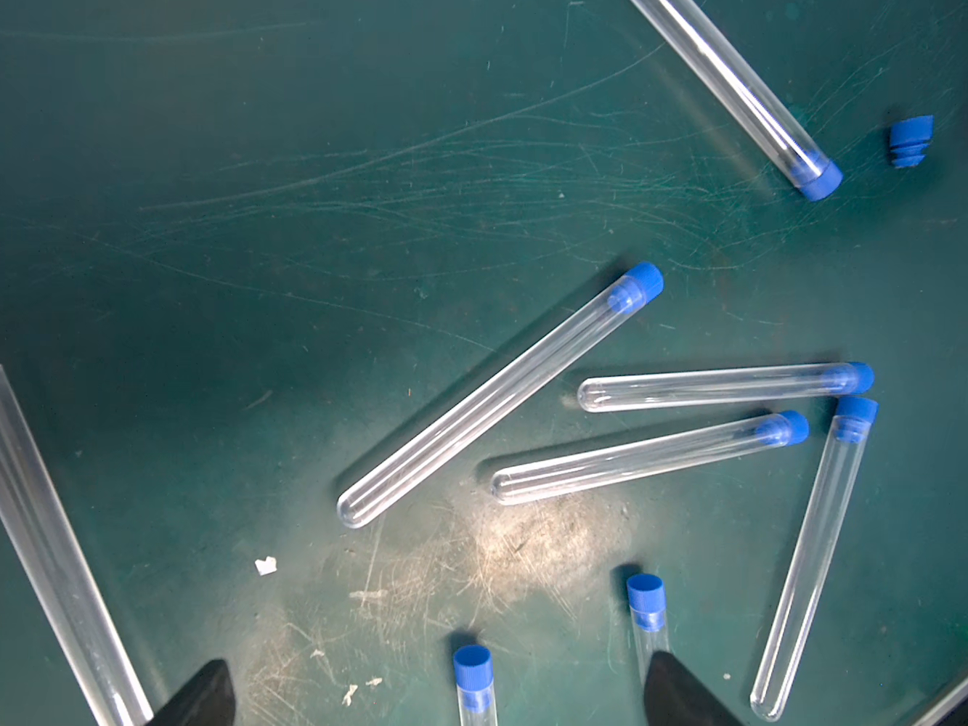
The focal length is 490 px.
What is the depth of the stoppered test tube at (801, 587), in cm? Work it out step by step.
Actual size: about 16.3 cm
Opposite edges: (762, 717), (860, 397)
Apparent size = sqrt((860 - 762)^2 + (717 - 397)^2) = 335 px
Depth = focal length * actual size / apparent size = 490 * 16.3 / 335 = 23.8 cm
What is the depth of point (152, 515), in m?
0.168
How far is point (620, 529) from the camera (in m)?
0.221
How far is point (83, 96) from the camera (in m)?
0.154
